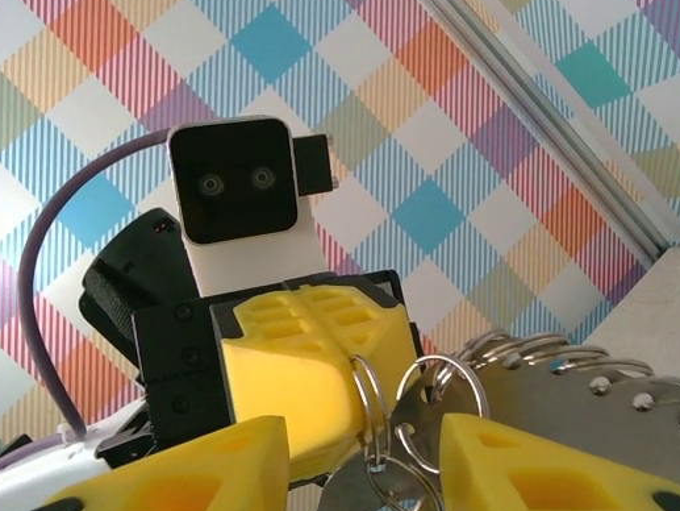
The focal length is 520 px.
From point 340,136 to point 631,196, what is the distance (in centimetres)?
47.8

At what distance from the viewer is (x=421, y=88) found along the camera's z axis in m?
0.79

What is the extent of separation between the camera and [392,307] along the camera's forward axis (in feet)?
0.48

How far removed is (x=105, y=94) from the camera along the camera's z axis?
72.9cm

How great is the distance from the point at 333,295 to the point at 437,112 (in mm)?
693

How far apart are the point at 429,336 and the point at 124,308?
616 mm

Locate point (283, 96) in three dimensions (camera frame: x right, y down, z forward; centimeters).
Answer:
(-8.4, -23.5, 76.5)

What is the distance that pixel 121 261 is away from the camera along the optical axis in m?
0.24

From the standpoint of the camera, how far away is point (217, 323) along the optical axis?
0.15m

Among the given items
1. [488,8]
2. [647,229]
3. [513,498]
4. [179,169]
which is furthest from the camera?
[647,229]

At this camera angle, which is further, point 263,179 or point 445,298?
point 445,298

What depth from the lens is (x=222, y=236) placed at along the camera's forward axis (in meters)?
0.19

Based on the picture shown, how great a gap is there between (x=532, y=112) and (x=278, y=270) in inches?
28.58

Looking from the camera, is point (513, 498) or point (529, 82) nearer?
point (513, 498)

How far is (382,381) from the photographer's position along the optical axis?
115 mm

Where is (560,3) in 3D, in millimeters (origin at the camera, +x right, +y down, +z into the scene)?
(278, -317, 631)

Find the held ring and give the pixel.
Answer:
[367, 389]

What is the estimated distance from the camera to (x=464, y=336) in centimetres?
80.9
